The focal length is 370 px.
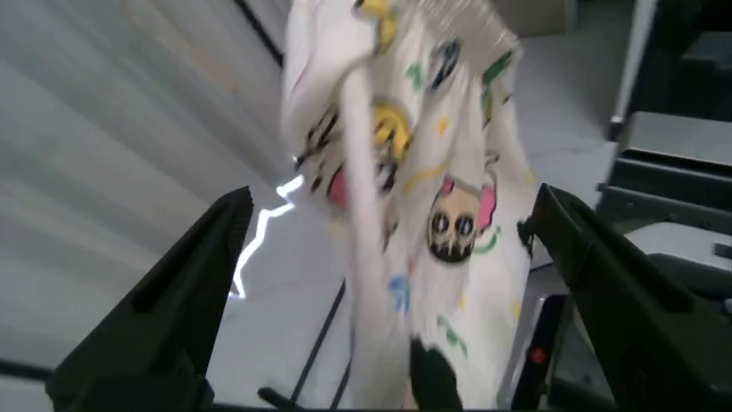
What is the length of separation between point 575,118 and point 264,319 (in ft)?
4.339

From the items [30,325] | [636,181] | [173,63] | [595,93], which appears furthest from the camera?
[595,93]

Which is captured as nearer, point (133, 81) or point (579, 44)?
point (133, 81)

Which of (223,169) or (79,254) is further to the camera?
(223,169)

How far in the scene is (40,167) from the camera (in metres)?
0.927

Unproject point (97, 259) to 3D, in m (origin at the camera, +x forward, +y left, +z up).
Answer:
(1.080, 0.774, -0.145)

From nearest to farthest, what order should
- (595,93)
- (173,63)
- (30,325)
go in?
(30,325), (173,63), (595,93)

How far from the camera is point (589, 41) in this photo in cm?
144.0

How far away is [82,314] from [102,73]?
68.8 cm

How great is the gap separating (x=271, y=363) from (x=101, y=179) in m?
0.777

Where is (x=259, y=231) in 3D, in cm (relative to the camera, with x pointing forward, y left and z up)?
(156.4, 43.2, -9.4)

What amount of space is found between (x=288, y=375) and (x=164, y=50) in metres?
1.088

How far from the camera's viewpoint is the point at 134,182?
112.1 cm

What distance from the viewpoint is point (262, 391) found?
119.4 cm

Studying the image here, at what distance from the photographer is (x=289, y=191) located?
1.627 m

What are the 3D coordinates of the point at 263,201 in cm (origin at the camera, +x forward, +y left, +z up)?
(154.8, 40.8, 3.1)

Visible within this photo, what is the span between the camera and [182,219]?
1277mm

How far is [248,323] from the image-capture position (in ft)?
4.506

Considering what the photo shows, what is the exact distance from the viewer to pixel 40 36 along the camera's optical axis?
87.0cm

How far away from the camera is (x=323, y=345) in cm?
121.8

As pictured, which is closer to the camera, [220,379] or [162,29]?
[162,29]

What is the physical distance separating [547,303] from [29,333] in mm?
1295

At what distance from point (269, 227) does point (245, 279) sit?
0.239 meters
